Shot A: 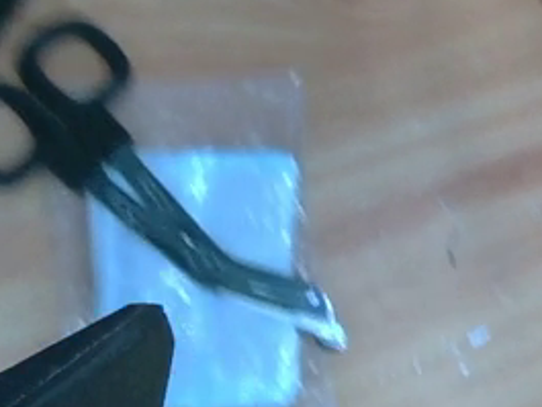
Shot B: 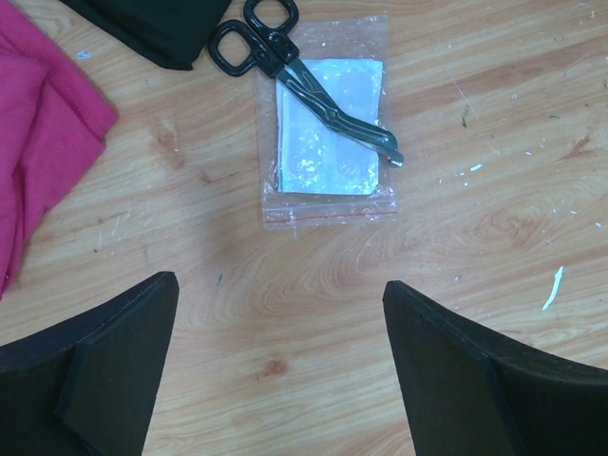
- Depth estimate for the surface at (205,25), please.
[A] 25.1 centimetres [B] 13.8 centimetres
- A
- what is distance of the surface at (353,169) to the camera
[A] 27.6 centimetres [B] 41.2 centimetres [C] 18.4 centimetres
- A
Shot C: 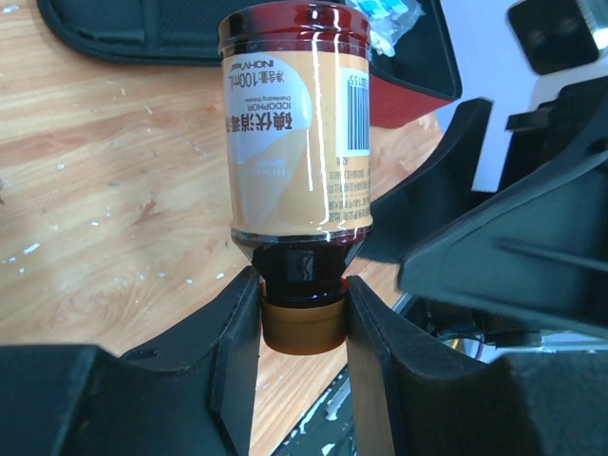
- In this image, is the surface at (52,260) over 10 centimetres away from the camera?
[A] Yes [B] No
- A
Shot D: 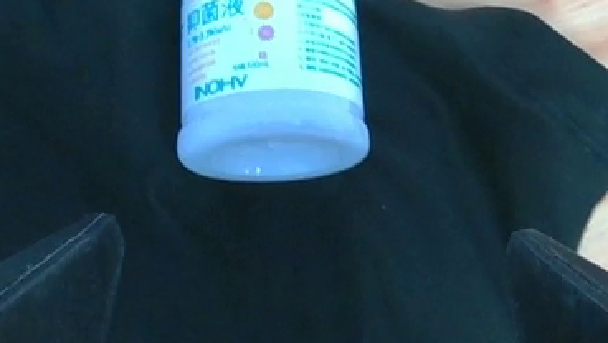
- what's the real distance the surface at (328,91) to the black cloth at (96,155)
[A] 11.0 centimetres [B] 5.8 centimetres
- B
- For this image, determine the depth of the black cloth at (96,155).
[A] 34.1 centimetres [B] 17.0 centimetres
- B
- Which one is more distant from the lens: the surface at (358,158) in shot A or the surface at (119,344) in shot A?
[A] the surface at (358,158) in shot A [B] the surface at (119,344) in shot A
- A
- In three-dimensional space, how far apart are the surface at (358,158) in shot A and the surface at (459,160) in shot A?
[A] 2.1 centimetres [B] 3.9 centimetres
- B
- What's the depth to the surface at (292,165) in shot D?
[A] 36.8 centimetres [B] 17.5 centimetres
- B
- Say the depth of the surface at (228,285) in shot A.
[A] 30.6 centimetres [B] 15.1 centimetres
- A
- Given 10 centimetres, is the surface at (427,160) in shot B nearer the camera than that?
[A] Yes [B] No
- B
